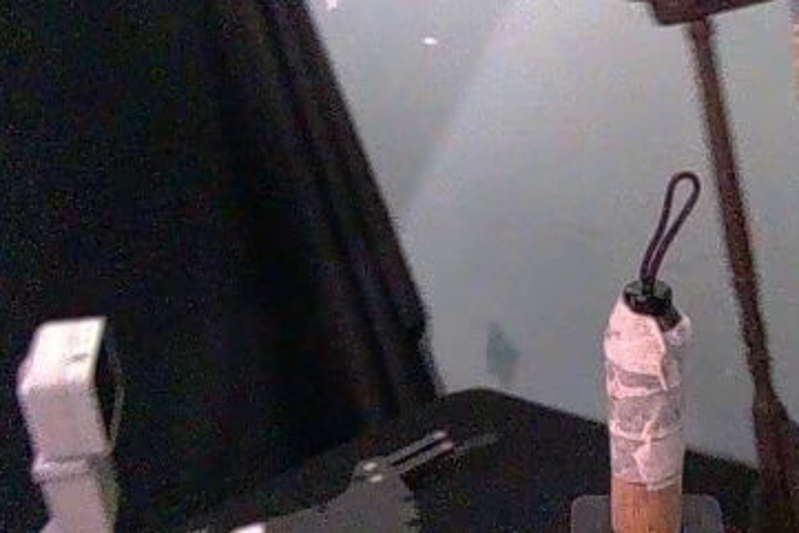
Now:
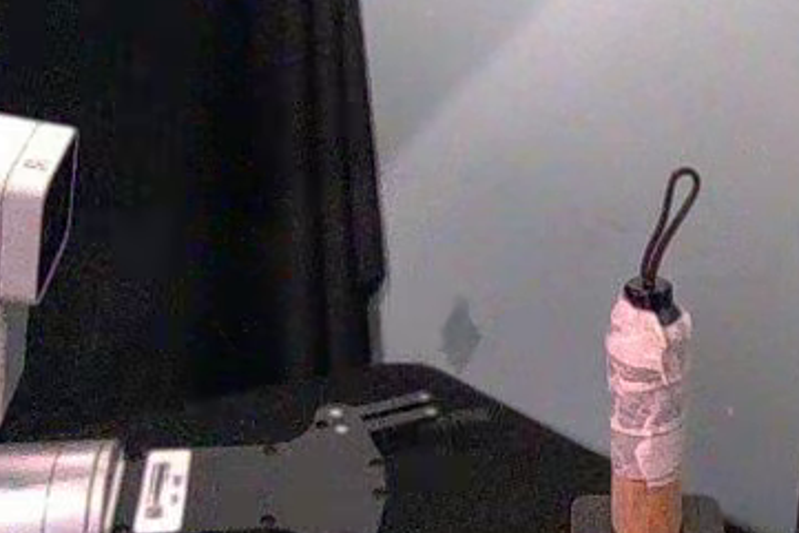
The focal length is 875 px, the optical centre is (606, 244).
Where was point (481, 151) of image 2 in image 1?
[472, 191]
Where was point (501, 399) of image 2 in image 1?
[548, 402]
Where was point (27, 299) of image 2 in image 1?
[102, 450]
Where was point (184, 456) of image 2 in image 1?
[258, 529]
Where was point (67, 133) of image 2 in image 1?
[95, 326]
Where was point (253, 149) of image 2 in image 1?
[282, 236]
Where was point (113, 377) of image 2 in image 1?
[217, 462]
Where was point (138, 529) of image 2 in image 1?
out of view
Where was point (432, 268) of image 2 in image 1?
[462, 301]
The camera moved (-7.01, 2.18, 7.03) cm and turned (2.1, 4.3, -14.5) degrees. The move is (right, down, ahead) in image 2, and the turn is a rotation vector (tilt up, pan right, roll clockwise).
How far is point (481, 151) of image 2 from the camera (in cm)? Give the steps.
Match in image 1: (472, 191)
Lens distortion: small
Without the rotation = (472, 191) rotated by (-2.1, -4.3, 14.5) degrees = (419, 182)
Parallax in x = 419 - 481 = -62 px
Pixels from centre = 419 - 606 = -187 px
Depth = (focal length * move right - pixels from centre * move ahead) / parallax = (875 * (-7.01) - (-187) * 7.03) / (-62) = (-6133.75 - (-1314.61)) / (-62) = -4819.14 / (-62) = 77.7 cm
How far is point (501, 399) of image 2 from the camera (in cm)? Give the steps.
Match in image 1: (548, 402)
Lens distortion: small
Without the rotation = (548, 402) rotated by (-2.1, -4.3, 14.5) degrees = (439, 408)
Parallax in x = 439 - 501 = -62 px
Pixels from centre = 439 - 606 = -167 px
Depth = (focal length * move right - pixels from centre * move ahead) / parallax = (875 * (-7.01) - (-167) * 7.03) / (-62) = (-6133.75 - (-1174.01)) / (-62) = -4959.74 / (-62) = 80.0 cm
